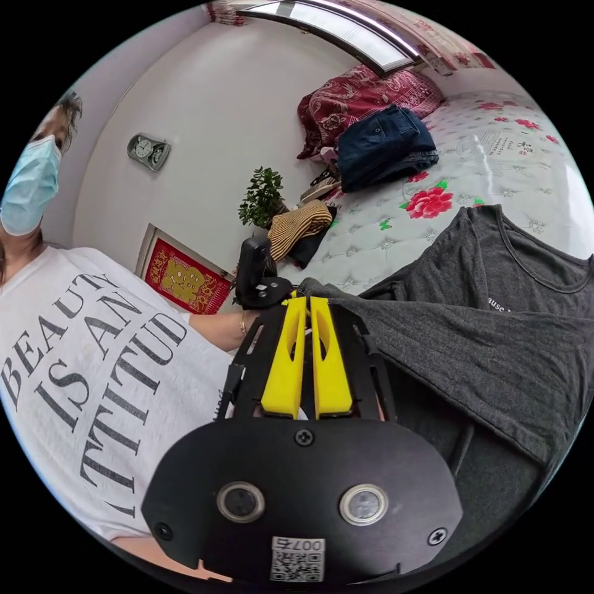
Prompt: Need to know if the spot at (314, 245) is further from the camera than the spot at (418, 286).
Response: Yes.

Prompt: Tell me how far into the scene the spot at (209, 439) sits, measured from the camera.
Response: Approximately 0.042 m.

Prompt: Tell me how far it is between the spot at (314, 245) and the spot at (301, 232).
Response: Approximately 0.082 m.

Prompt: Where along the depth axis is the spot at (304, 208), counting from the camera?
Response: Approximately 0.752 m.

